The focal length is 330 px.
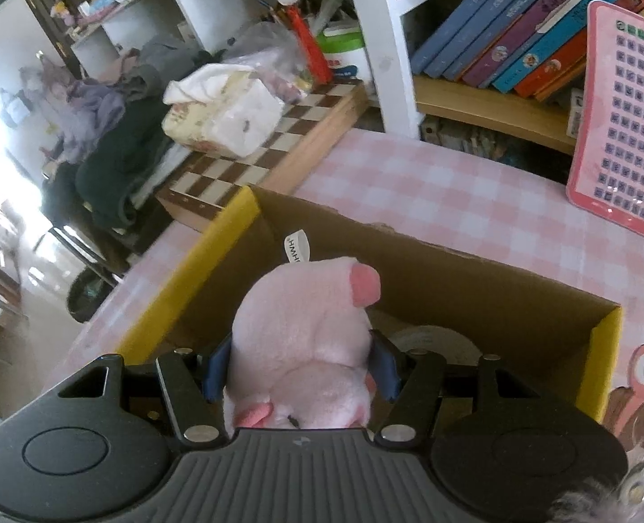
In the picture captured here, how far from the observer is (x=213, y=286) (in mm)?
220

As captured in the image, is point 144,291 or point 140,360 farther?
point 144,291

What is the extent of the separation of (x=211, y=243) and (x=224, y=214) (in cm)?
2.1

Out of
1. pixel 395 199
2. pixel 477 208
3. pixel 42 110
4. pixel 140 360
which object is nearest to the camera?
pixel 140 360

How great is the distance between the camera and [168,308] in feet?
0.633

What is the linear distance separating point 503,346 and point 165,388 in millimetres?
199

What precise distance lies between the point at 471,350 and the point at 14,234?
143.91 inches

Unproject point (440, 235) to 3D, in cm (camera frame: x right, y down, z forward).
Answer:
(11.1, -2.4, 30.1)

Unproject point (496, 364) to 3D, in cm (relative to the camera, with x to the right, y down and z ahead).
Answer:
(4.8, 2.8, 8.0)

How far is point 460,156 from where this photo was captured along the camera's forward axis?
0.352 meters

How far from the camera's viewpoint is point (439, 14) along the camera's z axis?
0.324 meters

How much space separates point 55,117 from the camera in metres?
1.600

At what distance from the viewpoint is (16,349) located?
156.3 centimetres

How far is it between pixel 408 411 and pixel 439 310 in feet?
0.492

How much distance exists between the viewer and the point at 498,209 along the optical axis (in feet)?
0.982

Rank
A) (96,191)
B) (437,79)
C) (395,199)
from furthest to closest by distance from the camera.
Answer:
1. (96,191)
2. (437,79)
3. (395,199)

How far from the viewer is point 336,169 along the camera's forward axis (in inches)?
15.35

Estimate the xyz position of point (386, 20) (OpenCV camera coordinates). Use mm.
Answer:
(71, -245, 273)

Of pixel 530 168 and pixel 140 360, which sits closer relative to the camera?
pixel 140 360

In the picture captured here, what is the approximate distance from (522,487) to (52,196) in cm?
78.5

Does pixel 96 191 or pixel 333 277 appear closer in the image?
pixel 333 277

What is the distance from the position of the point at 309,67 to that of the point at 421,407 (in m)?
0.455

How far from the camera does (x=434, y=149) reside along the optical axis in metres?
0.367
